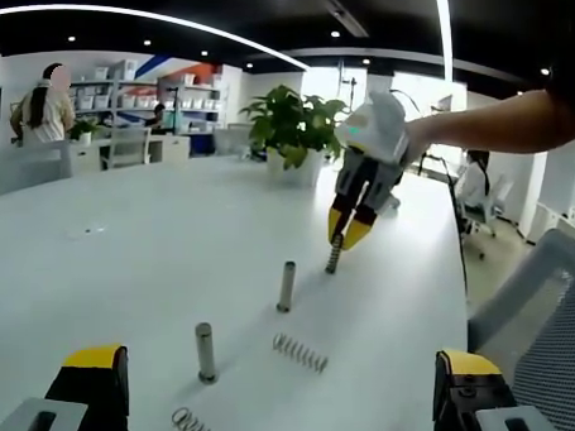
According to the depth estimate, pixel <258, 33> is 4.61 m from the camera.
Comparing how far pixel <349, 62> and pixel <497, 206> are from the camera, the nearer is pixel <497, 206>.
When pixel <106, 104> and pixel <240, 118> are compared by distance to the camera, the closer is pixel <106, 104>.
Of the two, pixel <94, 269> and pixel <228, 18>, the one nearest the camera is pixel <94, 269>.
